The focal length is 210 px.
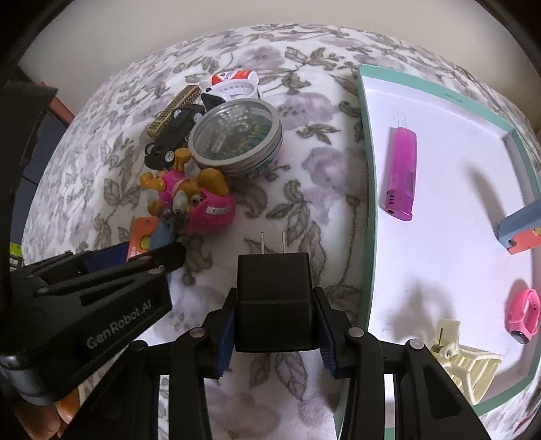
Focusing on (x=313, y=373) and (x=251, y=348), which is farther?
(x=313, y=373)

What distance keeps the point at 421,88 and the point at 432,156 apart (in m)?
0.085

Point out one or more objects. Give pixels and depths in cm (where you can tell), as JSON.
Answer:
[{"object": "cream clip", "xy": [463, 358]}, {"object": "black plug adapter", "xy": [276, 298], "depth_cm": 9.6}, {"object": "pink band", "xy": [523, 314]}, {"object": "teal-rimmed tray", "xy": [451, 237], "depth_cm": 11.0}, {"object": "purple lighter", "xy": [400, 172], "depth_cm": 12.1}]

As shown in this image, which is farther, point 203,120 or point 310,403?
point 203,120

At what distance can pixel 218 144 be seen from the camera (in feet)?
0.441

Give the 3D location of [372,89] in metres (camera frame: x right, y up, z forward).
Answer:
(0.098, 0.149, 0.152)

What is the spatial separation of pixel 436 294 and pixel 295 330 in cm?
9.9

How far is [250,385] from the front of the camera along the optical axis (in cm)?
11.3

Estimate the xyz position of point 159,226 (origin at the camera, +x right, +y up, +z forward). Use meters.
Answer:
(-0.081, 0.008, 0.131)

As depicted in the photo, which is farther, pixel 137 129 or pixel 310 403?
pixel 137 129

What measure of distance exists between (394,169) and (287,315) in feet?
0.390

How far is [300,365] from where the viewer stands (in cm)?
11.2

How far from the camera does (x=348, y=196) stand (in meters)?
0.134

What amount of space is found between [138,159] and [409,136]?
26.7cm

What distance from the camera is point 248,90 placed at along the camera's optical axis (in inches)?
6.77

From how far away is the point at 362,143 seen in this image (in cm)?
14.3

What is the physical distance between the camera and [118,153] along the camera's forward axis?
20.0 centimetres

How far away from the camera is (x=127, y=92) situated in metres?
0.265
